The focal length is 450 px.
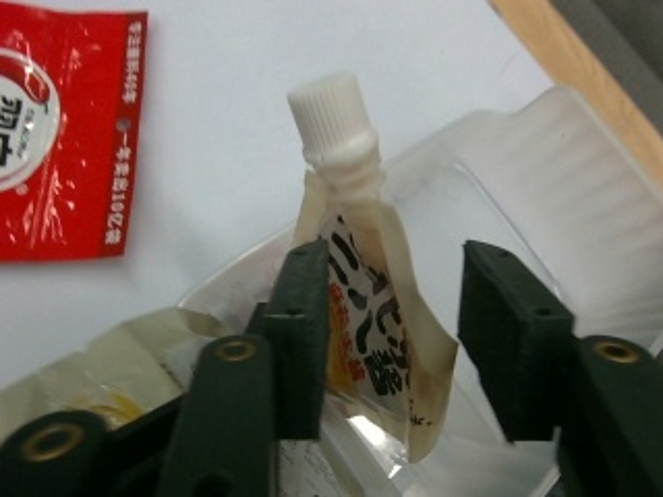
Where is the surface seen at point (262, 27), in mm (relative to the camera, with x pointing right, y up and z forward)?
(-46, 147, 301)

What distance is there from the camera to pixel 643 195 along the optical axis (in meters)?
0.227

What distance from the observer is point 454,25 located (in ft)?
1.116

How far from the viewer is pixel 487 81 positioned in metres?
0.331

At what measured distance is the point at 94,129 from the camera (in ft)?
0.823

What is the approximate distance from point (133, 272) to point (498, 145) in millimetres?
222

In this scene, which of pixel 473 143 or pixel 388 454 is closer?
pixel 388 454

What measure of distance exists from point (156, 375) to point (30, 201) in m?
0.171

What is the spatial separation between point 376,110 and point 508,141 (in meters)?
0.090

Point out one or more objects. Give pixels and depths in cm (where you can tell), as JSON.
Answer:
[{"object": "clear plastic container", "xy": [583, 197]}, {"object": "clear spouted pouch", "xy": [365, 301]}, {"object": "crumpled beige wrapper", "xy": [106, 373], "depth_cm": 10.7}, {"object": "white screw cap", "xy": [334, 114], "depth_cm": 8.3}]

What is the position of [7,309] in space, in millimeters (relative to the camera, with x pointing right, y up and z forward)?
(-154, -29, 222)

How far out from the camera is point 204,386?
0.061 meters

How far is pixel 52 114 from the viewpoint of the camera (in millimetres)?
251

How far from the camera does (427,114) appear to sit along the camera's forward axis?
1.017ft

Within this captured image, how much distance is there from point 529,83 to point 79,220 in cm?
32.1

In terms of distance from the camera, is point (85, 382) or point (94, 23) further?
point (94, 23)

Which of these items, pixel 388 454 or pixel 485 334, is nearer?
pixel 485 334

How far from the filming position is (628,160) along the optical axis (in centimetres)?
22.5
